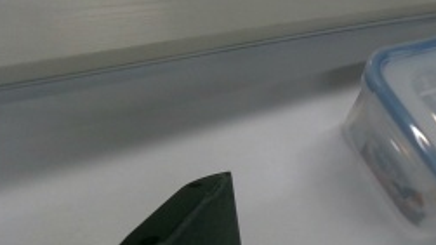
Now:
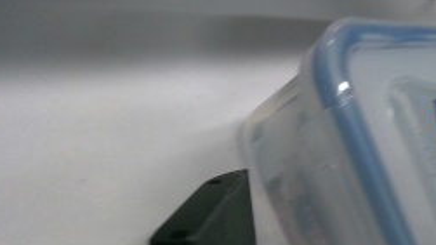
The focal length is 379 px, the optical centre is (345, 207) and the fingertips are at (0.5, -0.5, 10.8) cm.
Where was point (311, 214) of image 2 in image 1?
[385, 157]
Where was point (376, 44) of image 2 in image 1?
[402, 55]
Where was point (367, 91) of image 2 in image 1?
[397, 82]
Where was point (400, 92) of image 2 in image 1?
[422, 78]
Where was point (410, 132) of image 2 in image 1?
[432, 98]
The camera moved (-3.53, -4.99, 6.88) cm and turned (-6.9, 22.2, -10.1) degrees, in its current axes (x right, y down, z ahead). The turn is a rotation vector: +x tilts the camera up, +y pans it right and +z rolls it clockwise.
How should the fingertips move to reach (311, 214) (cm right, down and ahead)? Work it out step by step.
Match in image 1: (385, 157)
Lens distortion: small
With the camera's turn undone = (385, 157) rotated by (6.9, -22.2, 10.1) degrees = (248, 102)
Disparity in y = 102 - 214 = -112 px
Pixels from centre = 102 - 207 = -105 px
Depth = (focal length * move down - pixels from centre * move ahead) / disparity = (379 * (-4.99) - (-105) * 6.88) / (-112) = (-1891.21 - (-722.4)) / (-112) = -1168.81 / (-112) = 10.4 cm
Right of the camera = (x - centre x) * depth / focal length = (311 - 345) * 10.4 / 379 = -0.9 cm
Down from the camera = (y - centre y) * depth / focal length = (214 - 207) * 10.4 / 379 = 0.2 cm
Offset = (right, down, depth) - fingertips = (-0.9, 0.2, 10.4) - (0.5, -0.5, 10.8) = (-1.4, 0.7, -0.4) cm
Between the fingers? yes
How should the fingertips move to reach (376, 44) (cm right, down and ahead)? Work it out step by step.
Match in image 1: (402, 55)
Lens distortion: small
With the camera's turn undone = (402, 55) rotated by (6.9, -22.2, 10.1) degrees = (285, -2)
Disparity in x = 285 - 376 = -91 px
Pixels from centre = 285 - 345 = -60 px
Depth = (focal length * move right - pixels from centre * move ahead) / disparity = (379 * (-3.53) - (-60) * 6.88) / (-91) = (-1337.87 - (-412.8)) / (-91) = -925.07 / (-91) = 10.2 cm
Right of the camera = (x - centre x) * depth / focal length = (376 - 345) * 10.2 / 379 = 0.8 cm
Down from the camera = (y - centre y) * depth / focal length = (44 - 207) * 10.2 / 379 = -4.4 cm
Offset = (right, down, depth) - fingertips = (0.8, -4.4, 10.2) - (0.5, -0.5, 10.8) = (0.3, -3.9, -0.6) cm
Between the fingers? no
